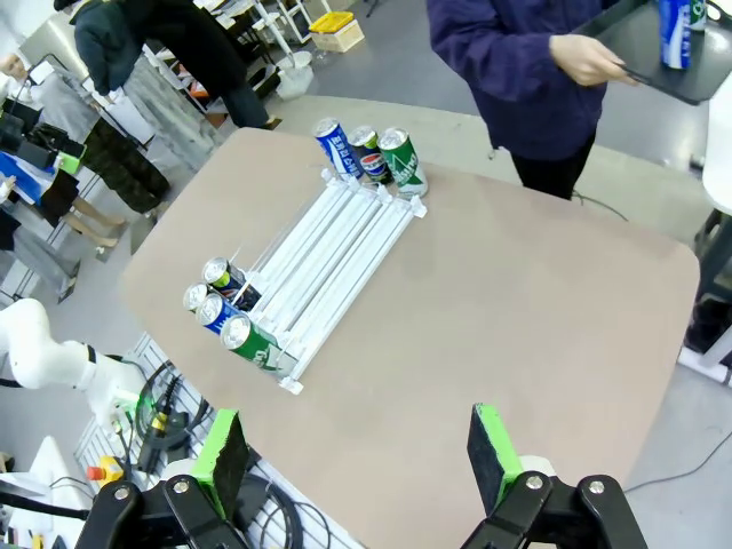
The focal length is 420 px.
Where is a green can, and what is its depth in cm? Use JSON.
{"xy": [243, 336], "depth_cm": 54.5}
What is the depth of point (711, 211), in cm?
132.7
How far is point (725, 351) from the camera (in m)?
0.94
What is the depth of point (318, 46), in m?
3.14
